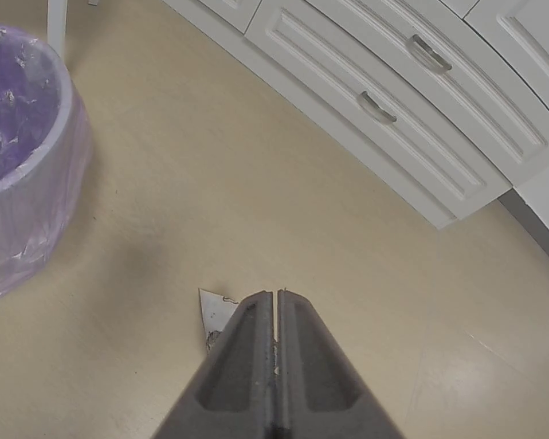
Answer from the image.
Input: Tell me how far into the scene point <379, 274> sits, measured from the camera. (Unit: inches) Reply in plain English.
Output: In this image, the depth of point <379, 274> is roughly 25.9 in.
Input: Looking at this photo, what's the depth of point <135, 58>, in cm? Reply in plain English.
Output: Point <135, 58> lies at roughly 58.9 cm from the camera.
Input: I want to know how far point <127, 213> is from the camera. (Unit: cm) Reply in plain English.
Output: Relative to the camera, point <127, 213> sits at a depth of 45.3 cm.
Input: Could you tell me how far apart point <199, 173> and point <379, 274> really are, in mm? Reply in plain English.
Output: The distance separating point <199, 173> and point <379, 274> is roughly 442 mm.
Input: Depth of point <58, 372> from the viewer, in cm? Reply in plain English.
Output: Point <58, 372> sits 32.1 cm from the camera.
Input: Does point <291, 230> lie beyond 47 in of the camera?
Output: No
